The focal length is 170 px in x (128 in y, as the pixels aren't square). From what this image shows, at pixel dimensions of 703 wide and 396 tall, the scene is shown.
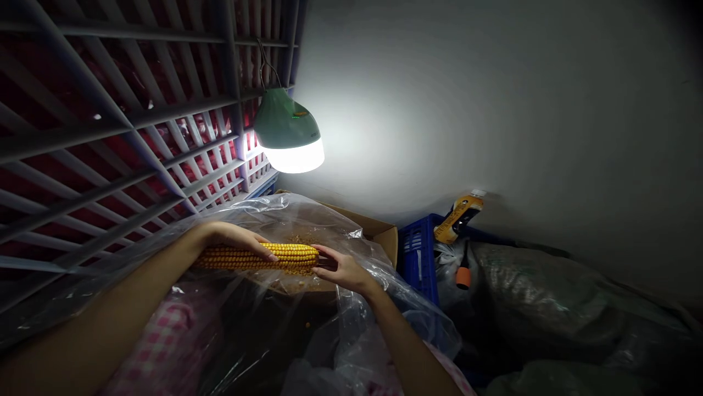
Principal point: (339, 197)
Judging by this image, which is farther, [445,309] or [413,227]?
[413,227]

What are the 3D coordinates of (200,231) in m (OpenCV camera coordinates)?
(-0.186, 0.060, 0.231)

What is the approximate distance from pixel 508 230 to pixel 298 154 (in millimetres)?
714

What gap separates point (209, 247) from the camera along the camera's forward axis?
25.4 centimetres

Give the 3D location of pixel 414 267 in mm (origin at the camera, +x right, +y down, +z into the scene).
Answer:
(219, 272, 503)

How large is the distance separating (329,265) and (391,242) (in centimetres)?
32.6

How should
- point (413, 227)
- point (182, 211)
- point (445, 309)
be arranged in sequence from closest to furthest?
1. point (182, 211)
2. point (445, 309)
3. point (413, 227)

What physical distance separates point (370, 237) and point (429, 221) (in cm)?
26.8

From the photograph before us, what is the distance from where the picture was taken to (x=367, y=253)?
539 mm

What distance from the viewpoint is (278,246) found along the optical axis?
0.30 m

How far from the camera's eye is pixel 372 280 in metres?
0.28

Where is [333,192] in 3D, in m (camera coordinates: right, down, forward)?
(-0.023, -0.027, 0.647)

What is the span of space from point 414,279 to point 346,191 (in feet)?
1.33

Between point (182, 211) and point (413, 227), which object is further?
point (413, 227)

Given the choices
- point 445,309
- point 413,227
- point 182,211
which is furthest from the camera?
point 413,227

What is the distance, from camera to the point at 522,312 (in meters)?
0.39

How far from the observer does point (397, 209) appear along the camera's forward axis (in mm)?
630

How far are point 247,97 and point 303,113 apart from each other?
0.07m

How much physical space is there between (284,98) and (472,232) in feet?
2.46

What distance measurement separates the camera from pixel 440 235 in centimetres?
50.8

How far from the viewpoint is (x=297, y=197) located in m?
0.41

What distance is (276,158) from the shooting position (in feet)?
0.99
